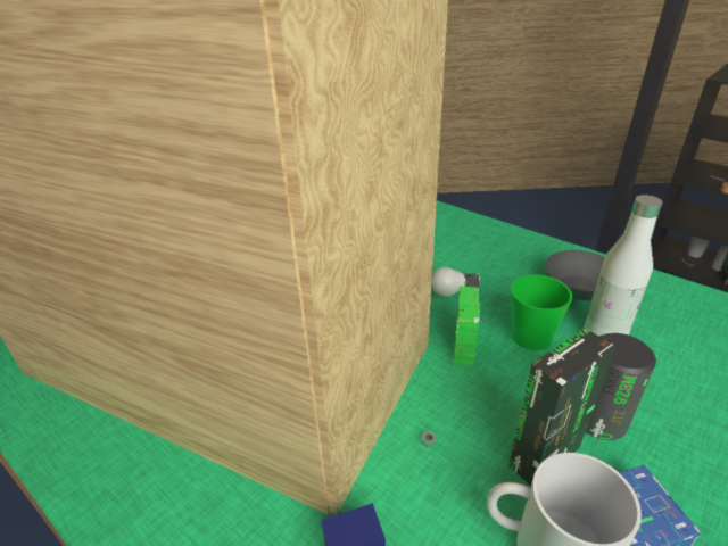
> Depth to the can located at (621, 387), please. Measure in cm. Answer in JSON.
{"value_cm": 55.3}
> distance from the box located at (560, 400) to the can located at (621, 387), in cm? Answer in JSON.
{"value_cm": 12.0}
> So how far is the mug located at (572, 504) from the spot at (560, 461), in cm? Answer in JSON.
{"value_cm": 7.5}
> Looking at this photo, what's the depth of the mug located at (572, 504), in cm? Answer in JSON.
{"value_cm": 51.9}
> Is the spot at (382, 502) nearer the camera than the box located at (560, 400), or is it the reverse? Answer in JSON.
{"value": "box located at (560, 400)"}
